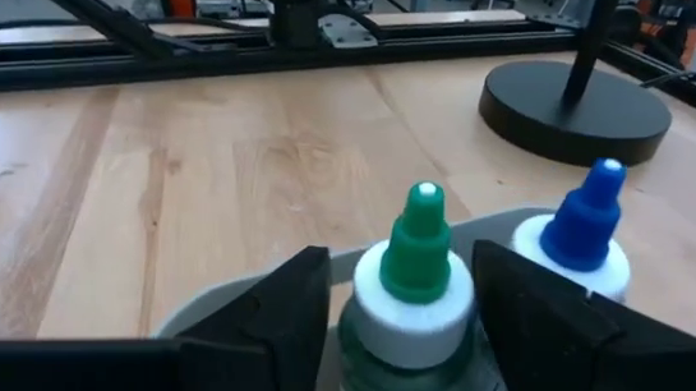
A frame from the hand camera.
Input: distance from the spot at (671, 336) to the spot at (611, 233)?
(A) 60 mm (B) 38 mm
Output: B
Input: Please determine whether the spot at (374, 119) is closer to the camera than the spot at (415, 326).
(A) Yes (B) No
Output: B
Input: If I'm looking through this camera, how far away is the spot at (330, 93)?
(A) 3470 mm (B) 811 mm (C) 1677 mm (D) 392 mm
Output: D
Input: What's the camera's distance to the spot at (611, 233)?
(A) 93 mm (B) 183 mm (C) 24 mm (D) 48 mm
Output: A
